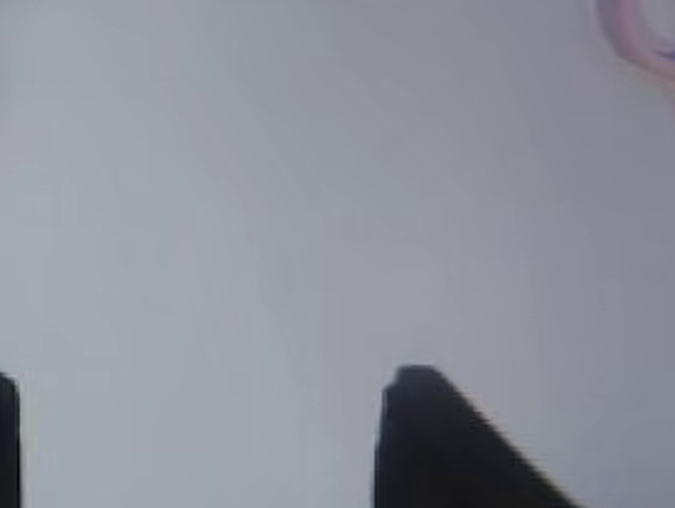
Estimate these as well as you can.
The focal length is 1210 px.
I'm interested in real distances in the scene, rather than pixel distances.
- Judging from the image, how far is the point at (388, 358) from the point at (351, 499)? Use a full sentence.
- The point at (351, 499) lies at a distance from the point at (388, 358) of about 3.4 cm.
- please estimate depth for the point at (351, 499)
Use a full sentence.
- The distance between the lens and the point at (351, 499) is 29.5 cm.
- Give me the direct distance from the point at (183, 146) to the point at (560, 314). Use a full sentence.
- The segment joining the point at (183, 146) and the point at (560, 314) has a length of 9.8 cm.
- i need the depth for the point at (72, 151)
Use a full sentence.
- The camera sees the point at (72, 151) at a depth of 26.4 cm.
